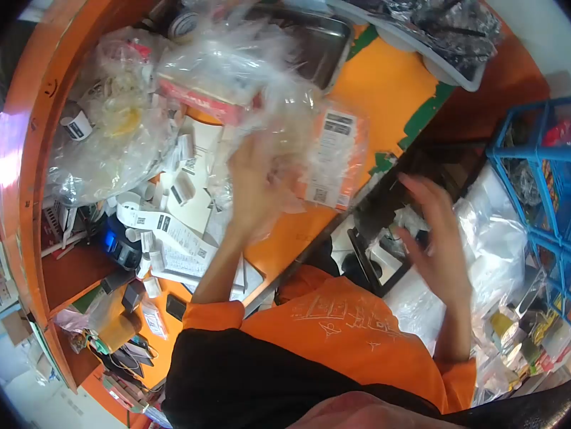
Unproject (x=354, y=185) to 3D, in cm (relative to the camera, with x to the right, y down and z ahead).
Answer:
(11.8, -5.0, 36.3)

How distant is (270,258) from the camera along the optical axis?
49.4 cm

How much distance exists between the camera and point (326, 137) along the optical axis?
0.35 meters

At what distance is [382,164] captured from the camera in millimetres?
408

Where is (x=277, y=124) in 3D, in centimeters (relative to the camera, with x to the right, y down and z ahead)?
(-1.2, -12.4, 28.8)

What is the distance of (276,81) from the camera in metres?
0.27

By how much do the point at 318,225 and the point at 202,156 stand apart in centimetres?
29.7

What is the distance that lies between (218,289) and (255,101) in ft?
1.03

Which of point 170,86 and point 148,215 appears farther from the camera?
point 148,215

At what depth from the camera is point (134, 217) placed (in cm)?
43.5

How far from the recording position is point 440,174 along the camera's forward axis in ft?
2.60

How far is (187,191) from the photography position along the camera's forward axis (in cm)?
47.7

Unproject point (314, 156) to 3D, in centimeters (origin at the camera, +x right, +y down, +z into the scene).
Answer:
(4.8, -9.7, 35.4)

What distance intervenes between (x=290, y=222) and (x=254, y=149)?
20.9 centimetres

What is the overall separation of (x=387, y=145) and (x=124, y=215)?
0.61m

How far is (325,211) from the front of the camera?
448 mm

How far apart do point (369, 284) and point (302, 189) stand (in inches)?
16.19

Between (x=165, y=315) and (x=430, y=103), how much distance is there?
920 mm

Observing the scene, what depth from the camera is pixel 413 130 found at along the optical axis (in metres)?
0.38
